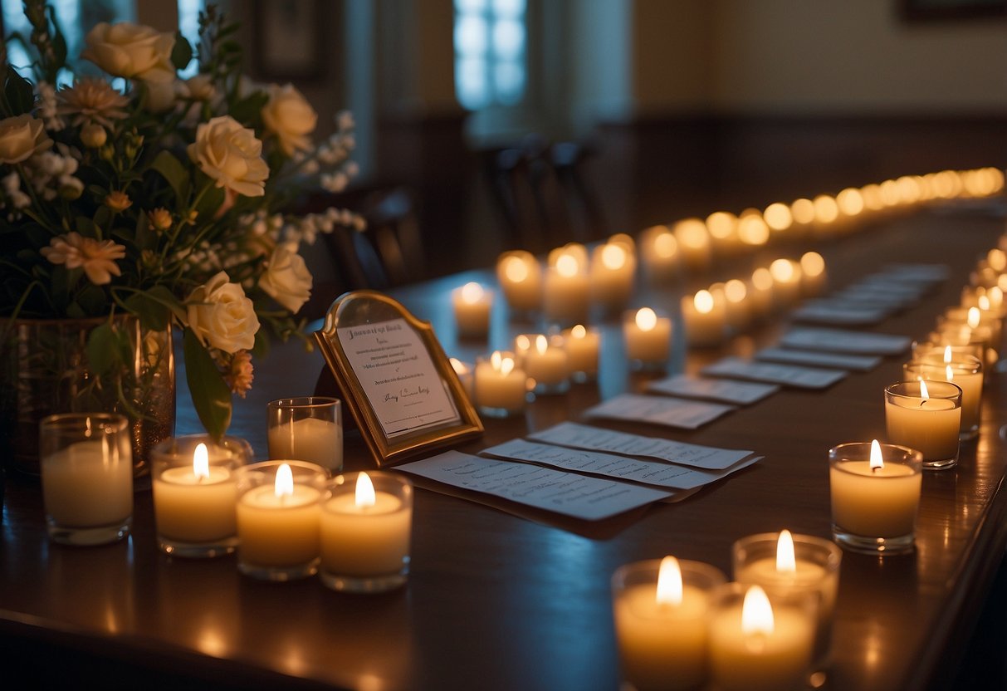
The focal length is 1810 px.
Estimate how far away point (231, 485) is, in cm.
109.9
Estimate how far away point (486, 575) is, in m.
1.082
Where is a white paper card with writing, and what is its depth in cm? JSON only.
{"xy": [537, 486], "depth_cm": 122.7}
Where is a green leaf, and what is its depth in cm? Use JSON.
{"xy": [207, 387], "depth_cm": 118.1}
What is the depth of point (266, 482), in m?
1.094
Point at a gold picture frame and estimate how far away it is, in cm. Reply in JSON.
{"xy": [395, 377], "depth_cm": 131.9}
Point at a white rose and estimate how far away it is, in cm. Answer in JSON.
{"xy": [131, 51], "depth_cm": 117.3}
